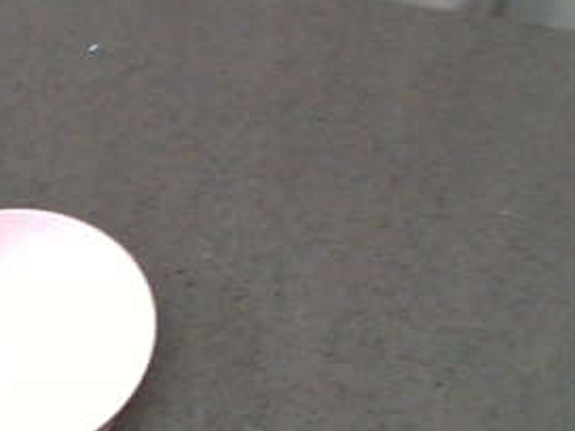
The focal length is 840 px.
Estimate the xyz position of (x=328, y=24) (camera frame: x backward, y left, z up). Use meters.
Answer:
(-0.603, -0.029, 0.138)

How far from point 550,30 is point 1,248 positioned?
45.2 cm

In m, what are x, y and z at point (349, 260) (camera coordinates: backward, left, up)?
(-0.457, -0.032, -0.023)

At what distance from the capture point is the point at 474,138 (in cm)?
54.4

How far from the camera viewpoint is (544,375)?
1.414ft

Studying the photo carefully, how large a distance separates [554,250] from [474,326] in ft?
0.268

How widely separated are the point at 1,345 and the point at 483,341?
23.6cm

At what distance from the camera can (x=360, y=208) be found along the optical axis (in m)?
0.483

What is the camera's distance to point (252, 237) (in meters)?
0.454

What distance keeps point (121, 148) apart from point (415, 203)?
0.173m

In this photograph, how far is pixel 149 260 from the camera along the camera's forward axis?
1.422 feet

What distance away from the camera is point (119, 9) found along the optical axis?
57.0 cm

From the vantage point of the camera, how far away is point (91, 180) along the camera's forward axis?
46.2 centimetres

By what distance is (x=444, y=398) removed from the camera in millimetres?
412

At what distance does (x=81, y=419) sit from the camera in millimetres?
364

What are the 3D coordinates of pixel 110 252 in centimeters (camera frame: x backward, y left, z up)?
(-37.6, 8.0, -1.6)

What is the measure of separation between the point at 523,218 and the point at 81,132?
10.32 inches

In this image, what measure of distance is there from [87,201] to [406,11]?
12.02 inches
